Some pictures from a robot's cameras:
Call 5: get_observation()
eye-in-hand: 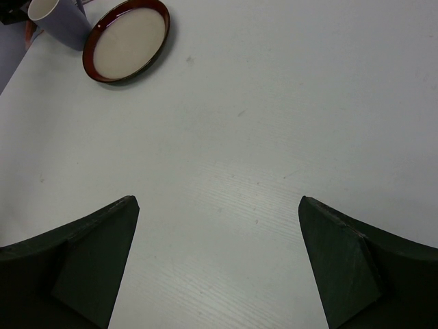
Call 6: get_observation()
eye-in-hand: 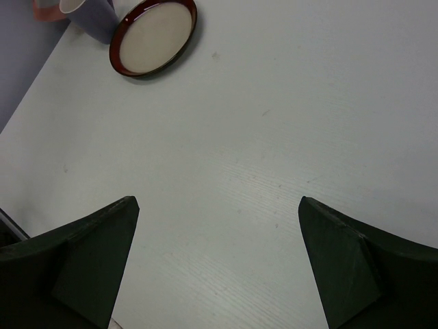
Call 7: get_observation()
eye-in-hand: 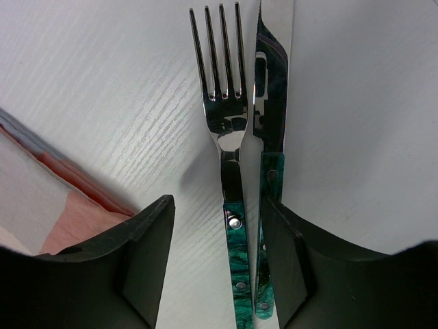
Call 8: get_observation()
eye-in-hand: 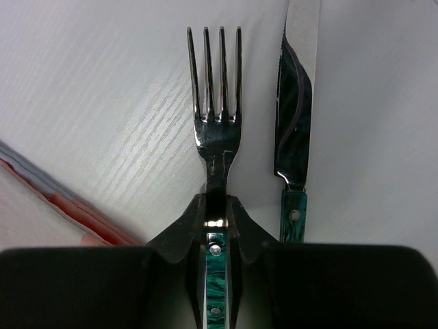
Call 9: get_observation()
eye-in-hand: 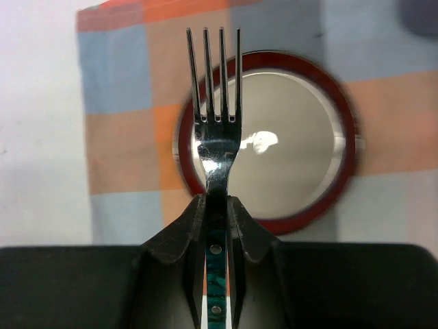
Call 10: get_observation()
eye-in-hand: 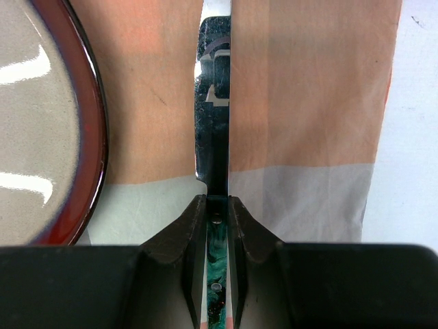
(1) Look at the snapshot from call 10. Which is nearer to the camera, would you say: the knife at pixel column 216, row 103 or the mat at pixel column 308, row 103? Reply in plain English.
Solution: That's the knife.
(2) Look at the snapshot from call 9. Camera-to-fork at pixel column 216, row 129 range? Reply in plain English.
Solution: It's roughly 0.131 m from the lens.
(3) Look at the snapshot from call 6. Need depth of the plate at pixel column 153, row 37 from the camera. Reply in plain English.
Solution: About 0.540 m.
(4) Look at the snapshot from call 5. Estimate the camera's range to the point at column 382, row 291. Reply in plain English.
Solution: Looks like 0.072 m.
